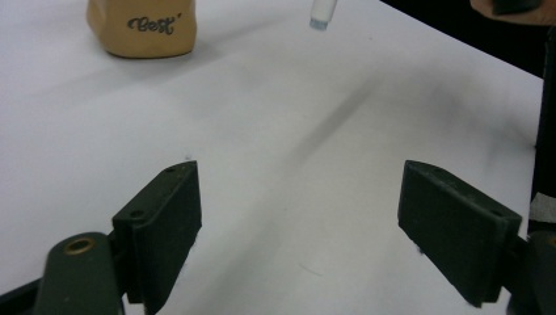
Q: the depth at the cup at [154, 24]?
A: 0.215 m
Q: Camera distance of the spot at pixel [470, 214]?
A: 0.072 m
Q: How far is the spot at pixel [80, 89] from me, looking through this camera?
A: 0.201 m
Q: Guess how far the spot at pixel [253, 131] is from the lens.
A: 0.215 m
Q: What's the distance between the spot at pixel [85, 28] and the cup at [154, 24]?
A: 0.084 m
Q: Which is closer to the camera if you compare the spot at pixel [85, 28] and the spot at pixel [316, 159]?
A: the spot at pixel [316, 159]
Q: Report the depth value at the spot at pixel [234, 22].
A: 0.318 m
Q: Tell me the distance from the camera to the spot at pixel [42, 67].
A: 0.207 m
